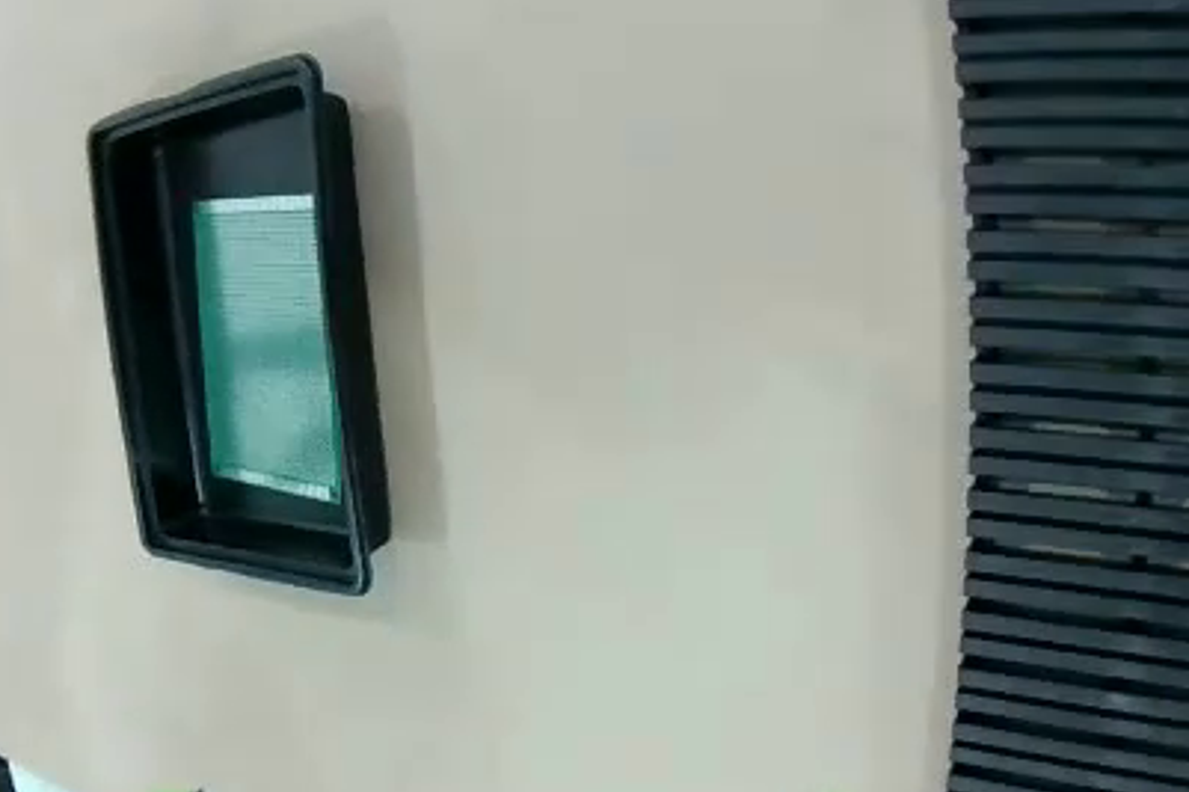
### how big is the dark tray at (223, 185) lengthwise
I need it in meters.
0.191m

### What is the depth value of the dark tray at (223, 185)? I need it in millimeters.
407mm

